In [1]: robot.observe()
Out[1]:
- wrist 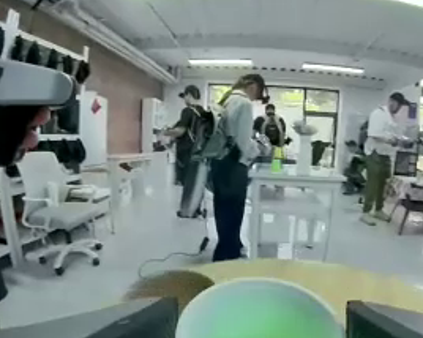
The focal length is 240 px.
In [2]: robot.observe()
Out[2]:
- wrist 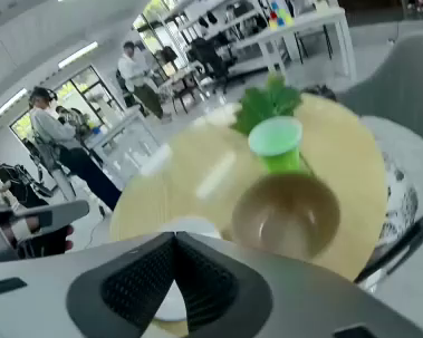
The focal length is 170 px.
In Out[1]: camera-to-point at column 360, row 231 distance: 2.1 meters
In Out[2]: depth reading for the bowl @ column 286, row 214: 0.2 meters
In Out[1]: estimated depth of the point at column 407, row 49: 3.4 meters
